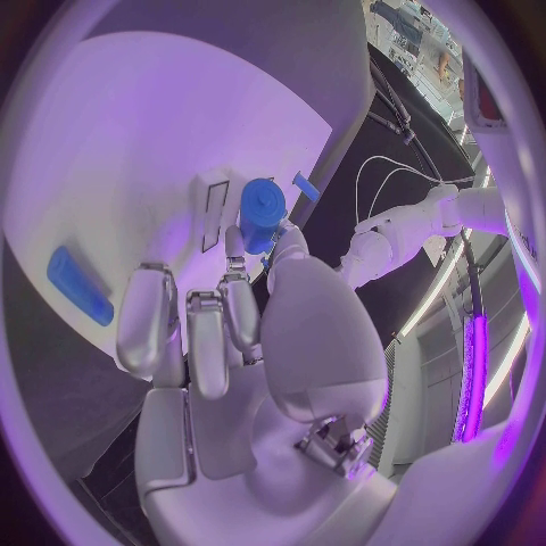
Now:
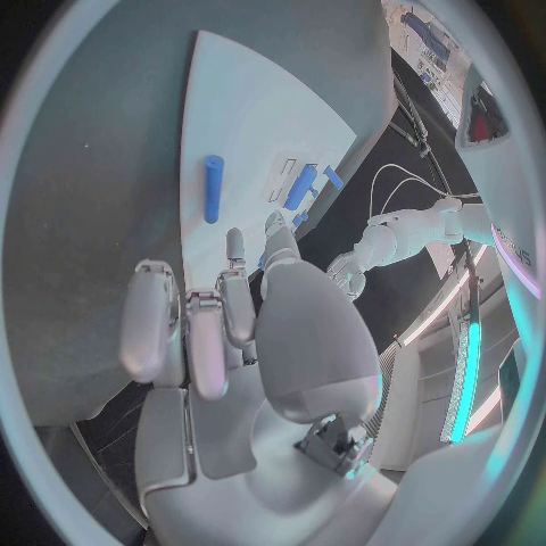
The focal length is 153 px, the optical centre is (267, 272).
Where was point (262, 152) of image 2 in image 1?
[157, 193]
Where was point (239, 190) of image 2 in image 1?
[144, 258]
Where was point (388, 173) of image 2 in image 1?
[373, 166]
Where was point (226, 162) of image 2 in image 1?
[92, 240]
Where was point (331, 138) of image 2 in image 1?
[296, 134]
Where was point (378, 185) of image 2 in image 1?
[362, 183]
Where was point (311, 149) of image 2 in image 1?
[262, 156]
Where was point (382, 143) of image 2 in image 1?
[363, 136]
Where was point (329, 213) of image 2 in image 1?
[312, 220]
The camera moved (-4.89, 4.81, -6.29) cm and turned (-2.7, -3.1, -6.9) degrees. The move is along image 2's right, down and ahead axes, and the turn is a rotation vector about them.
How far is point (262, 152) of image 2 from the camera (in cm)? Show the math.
In image 1: (157, 193)
Lens distortion: too large to triangulate
Estimated depth: about 13.4 cm
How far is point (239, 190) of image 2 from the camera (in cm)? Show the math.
In image 1: (144, 258)
Lens distortion: too large to triangulate
Estimated depth: about 15.2 cm
